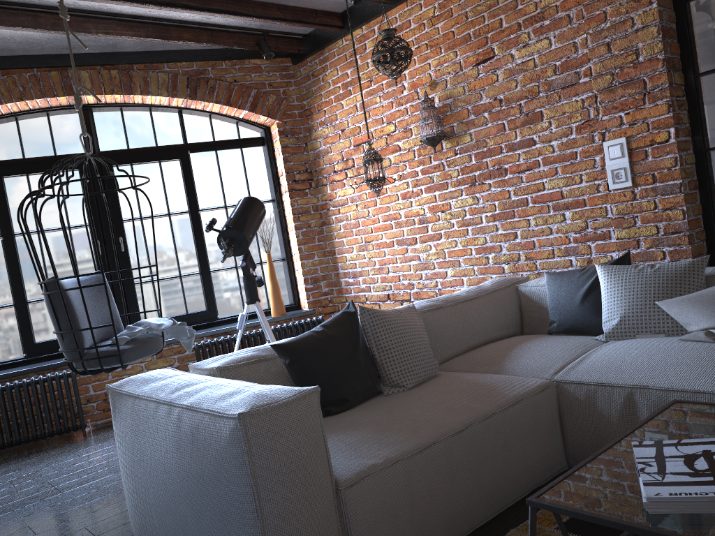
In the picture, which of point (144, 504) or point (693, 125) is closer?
point (144, 504)

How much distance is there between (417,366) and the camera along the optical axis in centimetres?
256

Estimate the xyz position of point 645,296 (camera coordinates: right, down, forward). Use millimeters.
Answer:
(1256, 109, 2699)

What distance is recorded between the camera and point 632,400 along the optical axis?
2204mm

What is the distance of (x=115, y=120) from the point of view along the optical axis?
40069 mm

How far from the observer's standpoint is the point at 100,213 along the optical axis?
192 inches

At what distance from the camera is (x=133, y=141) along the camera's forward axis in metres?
40.4

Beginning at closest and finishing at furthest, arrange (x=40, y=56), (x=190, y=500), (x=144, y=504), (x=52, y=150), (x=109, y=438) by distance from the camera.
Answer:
1. (x=190, y=500)
2. (x=144, y=504)
3. (x=109, y=438)
4. (x=40, y=56)
5. (x=52, y=150)

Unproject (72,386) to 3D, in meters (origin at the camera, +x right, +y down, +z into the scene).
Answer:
(-2.09, 0.84, 4.54)

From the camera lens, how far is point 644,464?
1360 millimetres

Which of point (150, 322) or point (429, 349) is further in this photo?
point (150, 322)

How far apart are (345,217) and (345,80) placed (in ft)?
3.49

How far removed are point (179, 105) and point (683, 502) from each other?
471cm

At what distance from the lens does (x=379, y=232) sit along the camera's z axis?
4760 mm

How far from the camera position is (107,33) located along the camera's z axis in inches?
158

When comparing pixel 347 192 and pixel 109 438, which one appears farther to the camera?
pixel 347 192

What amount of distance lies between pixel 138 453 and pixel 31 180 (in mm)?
41446

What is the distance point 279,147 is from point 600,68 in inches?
108

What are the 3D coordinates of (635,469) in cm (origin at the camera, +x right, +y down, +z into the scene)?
(64, 45, 142)

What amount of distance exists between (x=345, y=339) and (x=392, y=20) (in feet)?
8.98

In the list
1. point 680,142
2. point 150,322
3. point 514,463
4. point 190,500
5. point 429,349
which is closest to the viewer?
point 190,500

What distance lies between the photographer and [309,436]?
5.43 ft

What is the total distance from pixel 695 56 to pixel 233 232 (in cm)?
280
